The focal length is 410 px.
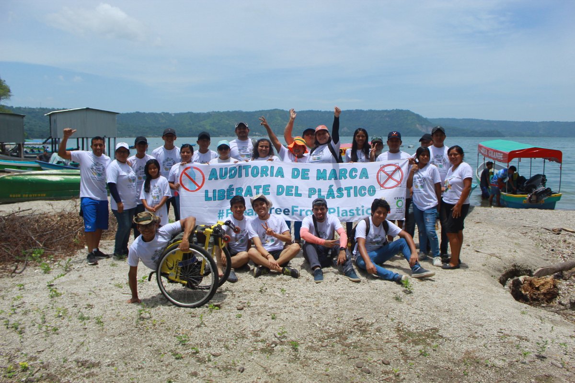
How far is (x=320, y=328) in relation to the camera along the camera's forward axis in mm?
4570

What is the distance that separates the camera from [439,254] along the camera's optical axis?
6.80 m

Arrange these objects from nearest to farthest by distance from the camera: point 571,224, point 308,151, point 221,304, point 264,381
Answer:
point 264,381
point 221,304
point 308,151
point 571,224

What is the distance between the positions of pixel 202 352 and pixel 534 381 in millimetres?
3062

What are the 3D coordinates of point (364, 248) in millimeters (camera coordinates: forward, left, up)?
(6070, -1126, -838)

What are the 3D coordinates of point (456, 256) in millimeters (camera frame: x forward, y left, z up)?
(6652, -2710, -1049)

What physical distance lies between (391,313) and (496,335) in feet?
3.65

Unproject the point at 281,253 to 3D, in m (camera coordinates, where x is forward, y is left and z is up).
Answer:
(6.14, 0.08, -0.92)

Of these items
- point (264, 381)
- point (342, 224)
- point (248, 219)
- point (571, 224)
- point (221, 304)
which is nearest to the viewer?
point (264, 381)

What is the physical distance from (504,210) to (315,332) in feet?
40.2

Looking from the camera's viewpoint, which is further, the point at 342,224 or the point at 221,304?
the point at 342,224

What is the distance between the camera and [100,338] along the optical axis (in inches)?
169

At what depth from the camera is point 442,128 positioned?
22.8 feet

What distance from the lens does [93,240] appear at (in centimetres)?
694

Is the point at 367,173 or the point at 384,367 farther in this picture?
the point at 367,173

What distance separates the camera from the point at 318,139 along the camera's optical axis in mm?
7195

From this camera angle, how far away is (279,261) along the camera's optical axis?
608 centimetres

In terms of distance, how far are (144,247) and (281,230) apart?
6.83 ft

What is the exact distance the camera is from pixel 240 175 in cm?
735

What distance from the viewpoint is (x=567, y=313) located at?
19.4ft

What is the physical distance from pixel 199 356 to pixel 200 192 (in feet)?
12.2

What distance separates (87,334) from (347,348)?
8.94 feet
